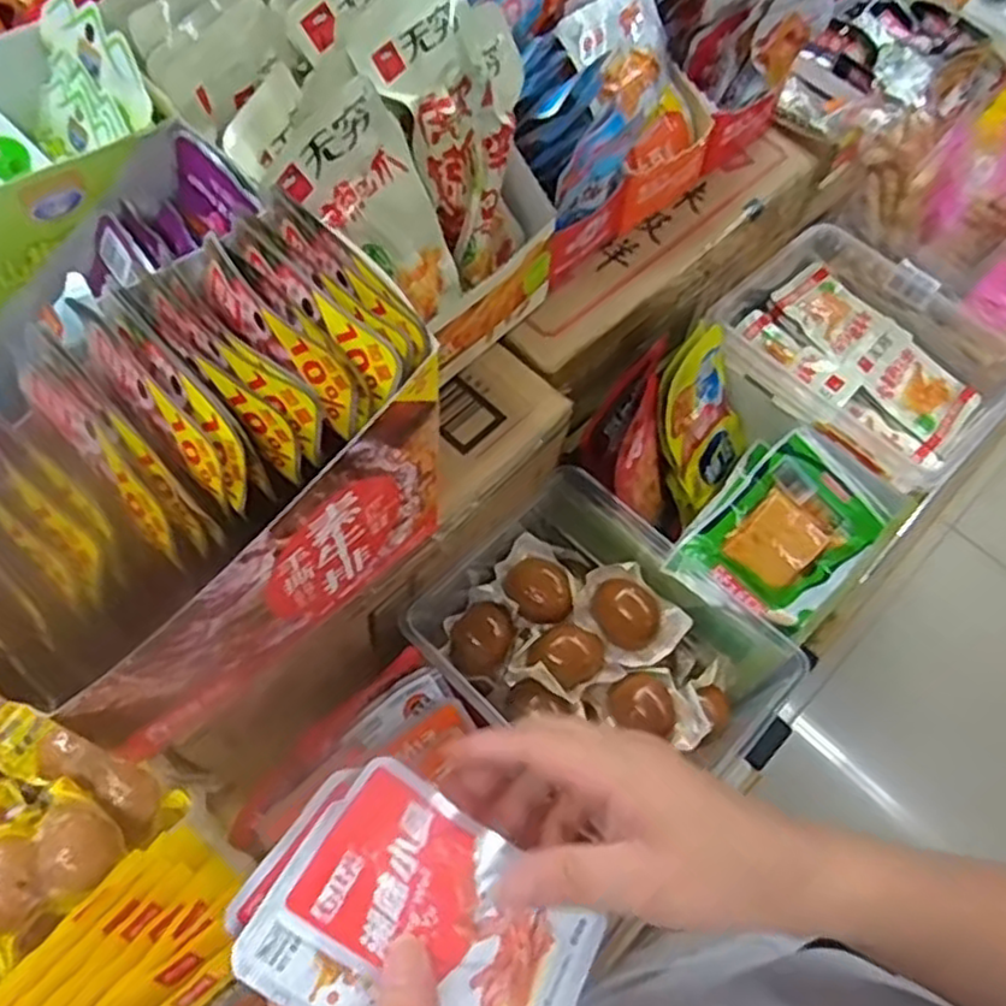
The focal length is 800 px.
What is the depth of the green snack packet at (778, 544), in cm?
52.6
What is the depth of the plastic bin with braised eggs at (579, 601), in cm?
50.9
